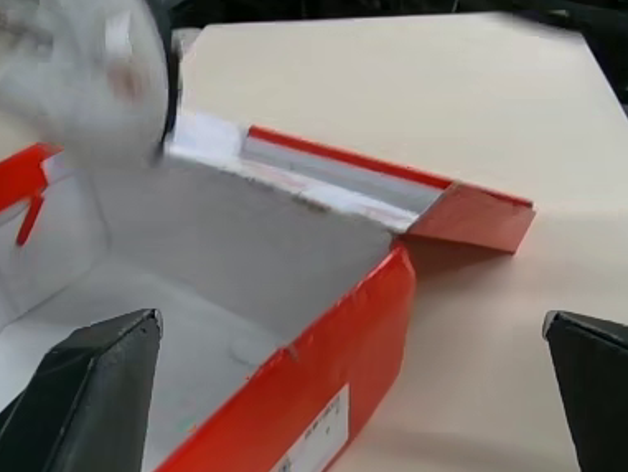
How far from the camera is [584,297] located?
0.32 m

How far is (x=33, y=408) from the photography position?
66 mm

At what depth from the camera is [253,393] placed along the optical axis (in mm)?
189

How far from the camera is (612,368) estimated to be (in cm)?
8.2

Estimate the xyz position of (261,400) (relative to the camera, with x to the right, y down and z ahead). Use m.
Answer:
(-0.016, 0.050, 0.193)

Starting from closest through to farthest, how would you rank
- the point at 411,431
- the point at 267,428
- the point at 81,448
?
the point at 81,448 → the point at 267,428 → the point at 411,431

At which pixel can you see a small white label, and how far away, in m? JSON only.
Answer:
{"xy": [297, 467], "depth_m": 0.224}

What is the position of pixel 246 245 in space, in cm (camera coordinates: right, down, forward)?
(-3.1, 0.4, 29.6)

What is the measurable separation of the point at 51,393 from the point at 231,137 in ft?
1.26

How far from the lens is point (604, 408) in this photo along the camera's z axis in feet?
0.27

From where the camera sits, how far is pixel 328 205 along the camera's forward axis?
0.846ft

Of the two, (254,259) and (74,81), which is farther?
(254,259)

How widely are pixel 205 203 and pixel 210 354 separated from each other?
70 mm

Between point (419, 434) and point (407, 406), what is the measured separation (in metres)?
0.02

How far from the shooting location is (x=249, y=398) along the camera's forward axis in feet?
0.62

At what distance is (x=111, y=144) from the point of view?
234 mm

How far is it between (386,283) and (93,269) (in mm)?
192

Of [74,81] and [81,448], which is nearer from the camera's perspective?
[81,448]
